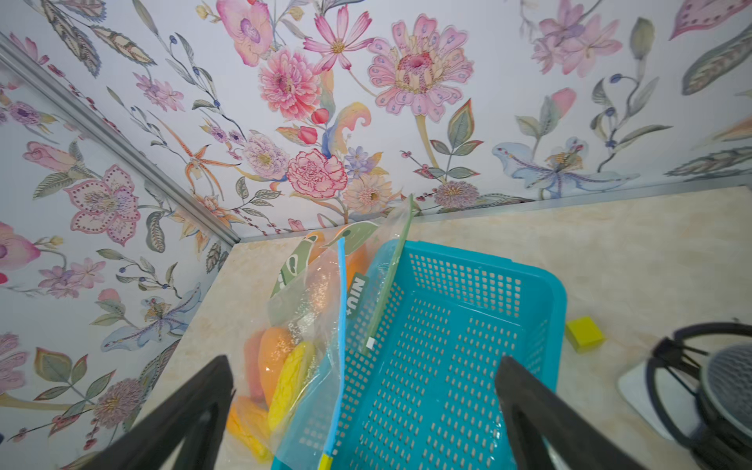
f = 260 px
The axial distance from the jaws to the yellow block is 7.0 in.
With respect to the fingers, the yellow block is located on the right.
